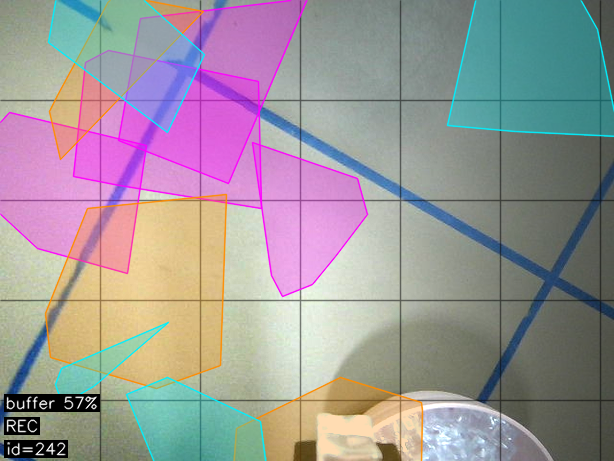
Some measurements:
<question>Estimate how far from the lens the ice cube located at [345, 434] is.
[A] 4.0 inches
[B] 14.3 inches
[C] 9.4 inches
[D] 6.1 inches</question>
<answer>[D] 6.1 inches</answer>
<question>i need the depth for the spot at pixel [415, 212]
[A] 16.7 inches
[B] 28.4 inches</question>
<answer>[A] 16.7 inches</answer>
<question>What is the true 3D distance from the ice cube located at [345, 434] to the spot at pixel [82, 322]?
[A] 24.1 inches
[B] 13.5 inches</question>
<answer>[B] 13.5 inches</answer>
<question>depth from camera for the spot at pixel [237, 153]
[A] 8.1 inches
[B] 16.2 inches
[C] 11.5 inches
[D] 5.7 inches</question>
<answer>[B] 16.2 inches</answer>
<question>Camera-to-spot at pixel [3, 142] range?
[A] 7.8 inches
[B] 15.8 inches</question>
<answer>[B] 15.8 inches</answer>
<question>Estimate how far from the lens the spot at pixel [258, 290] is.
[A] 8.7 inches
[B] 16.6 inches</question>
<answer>[B] 16.6 inches</answer>
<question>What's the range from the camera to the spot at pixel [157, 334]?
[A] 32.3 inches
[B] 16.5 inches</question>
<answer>[B] 16.5 inches</answer>
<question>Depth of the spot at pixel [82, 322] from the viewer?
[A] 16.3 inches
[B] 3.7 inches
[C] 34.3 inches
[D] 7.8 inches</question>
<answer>[A] 16.3 inches</answer>
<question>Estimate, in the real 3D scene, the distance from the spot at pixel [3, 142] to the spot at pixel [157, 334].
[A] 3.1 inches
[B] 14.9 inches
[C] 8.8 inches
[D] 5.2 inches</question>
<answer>[C] 8.8 inches</answer>
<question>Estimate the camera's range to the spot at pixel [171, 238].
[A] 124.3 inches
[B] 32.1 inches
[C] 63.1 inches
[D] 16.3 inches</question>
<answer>[D] 16.3 inches</answer>
